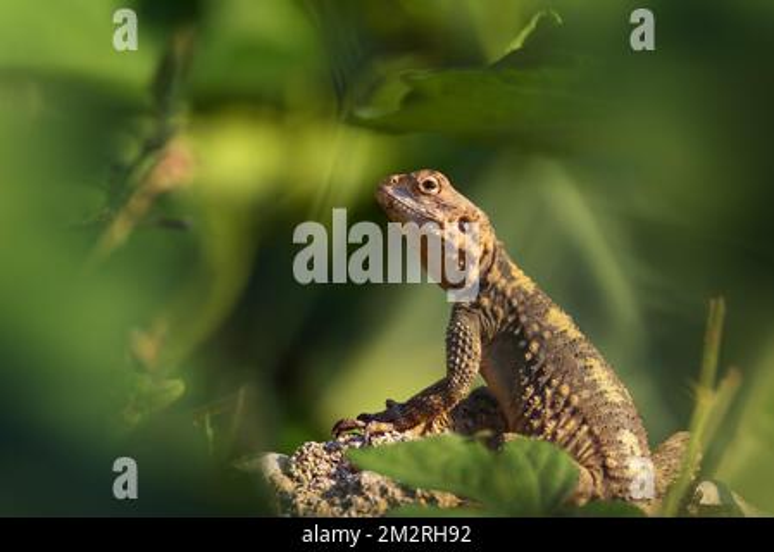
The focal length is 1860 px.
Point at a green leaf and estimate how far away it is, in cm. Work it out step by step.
Location: (493, 95)
Opposite edges: (352, 116), (585, 85)
Apparent size = sqrt((585 - 352)**2 + (116 - 85)**2) = 235 px
Physical size ~ 7.3 cm
Distance = focal length * physical size / apparent size = 1860 * 7.3 / 235 = 57.8 cm
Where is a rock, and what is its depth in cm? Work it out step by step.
Location: (338, 482)
Opposite edges: (242, 466), (461, 501)
Apparent size = sqrt((461 - 242)**2 + (501 - 466)**2) = 222 px
Physical size ~ 6.3 cm
Distance = focal length * physical size / apparent size = 1860 * 6.3 / 222 = 52.8 cm
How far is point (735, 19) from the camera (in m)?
0.595
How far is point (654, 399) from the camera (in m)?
0.613
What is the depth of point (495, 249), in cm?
60.0
